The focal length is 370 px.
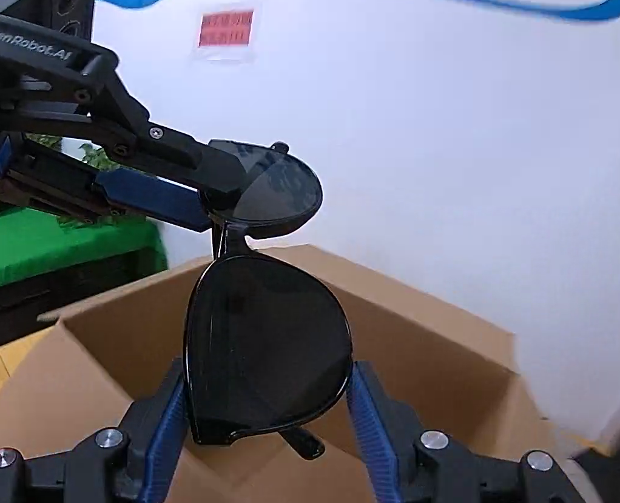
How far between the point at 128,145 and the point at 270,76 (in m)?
0.96

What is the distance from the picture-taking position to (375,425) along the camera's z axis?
84 mm

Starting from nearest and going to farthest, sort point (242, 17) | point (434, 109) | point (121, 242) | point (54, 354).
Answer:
point (54, 354) < point (434, 109) < point (242, 17) < point (121, 242)

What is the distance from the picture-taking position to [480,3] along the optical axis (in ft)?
2.05

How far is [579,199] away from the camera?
606 millimetres

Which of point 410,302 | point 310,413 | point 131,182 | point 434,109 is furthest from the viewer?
point 434,109

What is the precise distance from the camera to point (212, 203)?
0.13m

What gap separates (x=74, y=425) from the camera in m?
0.25

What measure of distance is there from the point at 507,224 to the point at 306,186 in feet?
2.30

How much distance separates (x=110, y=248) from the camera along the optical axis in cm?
126.0

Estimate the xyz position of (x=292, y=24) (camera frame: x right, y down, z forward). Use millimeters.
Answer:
(-33, -622, 885)

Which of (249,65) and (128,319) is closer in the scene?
(128,319)

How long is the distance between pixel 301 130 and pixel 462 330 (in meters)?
0.67

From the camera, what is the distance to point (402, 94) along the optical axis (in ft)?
2.57

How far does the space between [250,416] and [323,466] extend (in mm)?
547

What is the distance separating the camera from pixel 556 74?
0.58 m

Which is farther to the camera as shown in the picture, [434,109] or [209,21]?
[209,21]

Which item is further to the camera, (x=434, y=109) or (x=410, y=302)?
(x=434, y=109)

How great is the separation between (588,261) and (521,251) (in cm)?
15.7

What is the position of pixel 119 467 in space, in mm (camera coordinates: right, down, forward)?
(-40, 47, 63)

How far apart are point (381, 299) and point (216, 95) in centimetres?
88.9

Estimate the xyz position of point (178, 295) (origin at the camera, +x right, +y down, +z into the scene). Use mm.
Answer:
(-176, 59, 477)

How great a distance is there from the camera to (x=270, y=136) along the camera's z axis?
1011 mm
